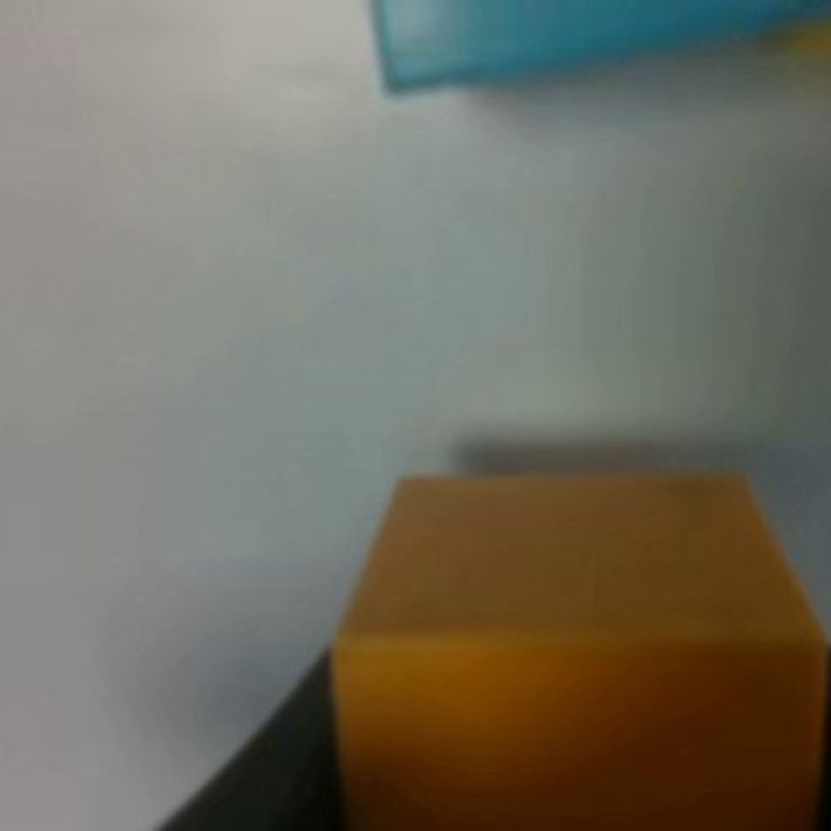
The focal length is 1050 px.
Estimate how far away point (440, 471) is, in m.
0.15
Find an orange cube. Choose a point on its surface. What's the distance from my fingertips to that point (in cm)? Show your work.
Where the fingertips would meet: pixel (548, 679), depth ≈ 12.0 cm
Orange cube: pixel (579, 641), depth ≈ 9.9 cm
Ahead = object depth - fingertip depth = 9.9 - 12.0 = -2.1 cm
Right of the fingertips ≈ 0.2 cm
Down from the fingertips ≈ -0.9 cm
Straight-line distance = √(ahead² + right² + down²) = √((-2.1)² + 0.2² + (-0.9)²) = 2.3 cm
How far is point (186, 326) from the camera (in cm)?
13.9
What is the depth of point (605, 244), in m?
0.14
